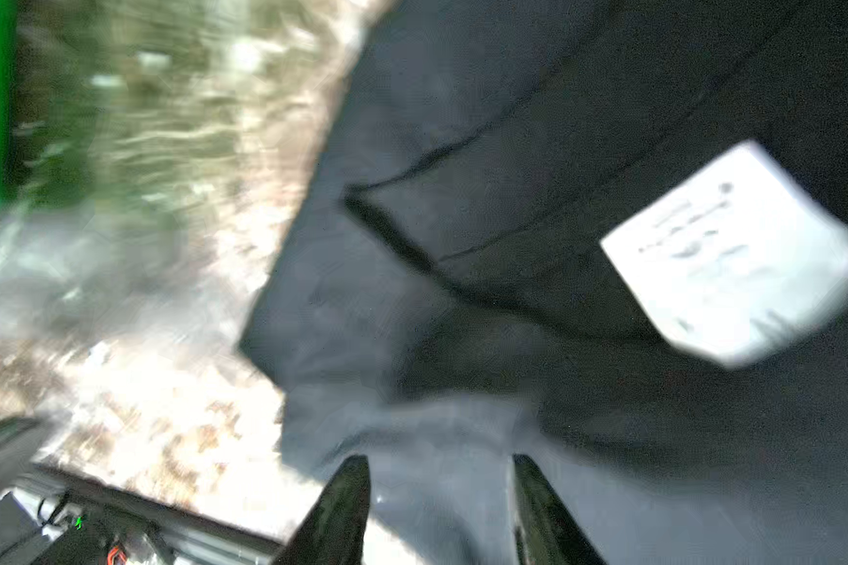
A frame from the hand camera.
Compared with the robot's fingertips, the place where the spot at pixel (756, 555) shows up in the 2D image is lower.
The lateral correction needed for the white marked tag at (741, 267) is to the right.
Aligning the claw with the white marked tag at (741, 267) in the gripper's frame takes 0.070 m to the right and 0.057 m up.
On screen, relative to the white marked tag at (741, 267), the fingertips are lower.
